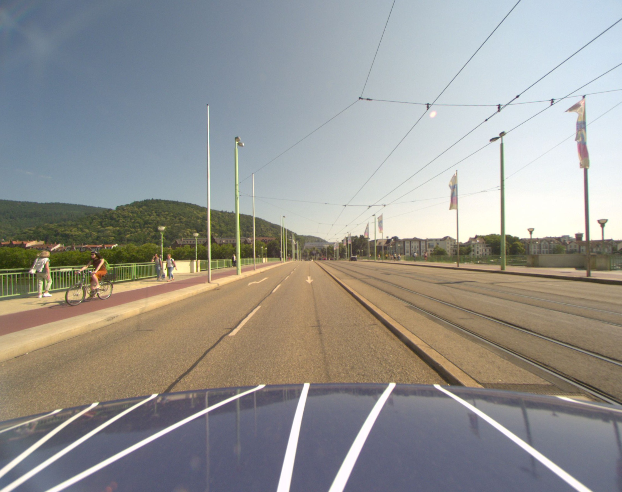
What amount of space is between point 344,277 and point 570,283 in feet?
40.0

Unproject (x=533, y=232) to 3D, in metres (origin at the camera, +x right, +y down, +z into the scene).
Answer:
(19.68, -1.17, 22.90)

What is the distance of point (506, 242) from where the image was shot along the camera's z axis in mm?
20083

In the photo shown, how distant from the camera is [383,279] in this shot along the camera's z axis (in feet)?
50.5

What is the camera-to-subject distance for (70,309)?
733 centimetres

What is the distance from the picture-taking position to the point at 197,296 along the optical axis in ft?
35.6

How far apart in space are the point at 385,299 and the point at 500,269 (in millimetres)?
19134

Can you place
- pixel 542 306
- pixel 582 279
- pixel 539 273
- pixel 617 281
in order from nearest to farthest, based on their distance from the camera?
pixel 542 306, pixel 617 281, pixel 582 279, pixel 539 273

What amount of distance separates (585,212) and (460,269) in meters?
11.3

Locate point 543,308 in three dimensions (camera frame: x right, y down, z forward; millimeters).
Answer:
(6360, 1703, 6980)

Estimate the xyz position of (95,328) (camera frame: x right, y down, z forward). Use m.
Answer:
(-4.96, 1.89, 5.66)

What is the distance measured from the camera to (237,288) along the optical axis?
44.4ft

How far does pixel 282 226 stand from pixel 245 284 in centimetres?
3802

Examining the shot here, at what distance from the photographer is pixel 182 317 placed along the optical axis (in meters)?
7.26

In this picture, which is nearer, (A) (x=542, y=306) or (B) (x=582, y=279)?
(A) (x=542, y=306)

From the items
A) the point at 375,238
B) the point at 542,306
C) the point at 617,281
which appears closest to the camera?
the point at 542,306

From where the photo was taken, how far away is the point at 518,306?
723 centimetres

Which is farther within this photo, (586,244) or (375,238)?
(375,238)

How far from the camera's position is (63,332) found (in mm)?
5331

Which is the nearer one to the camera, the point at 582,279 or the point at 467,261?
the point at 582,279

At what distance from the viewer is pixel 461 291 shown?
405 inches

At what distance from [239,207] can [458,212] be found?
21.7 metres

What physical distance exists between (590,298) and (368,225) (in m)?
56.6
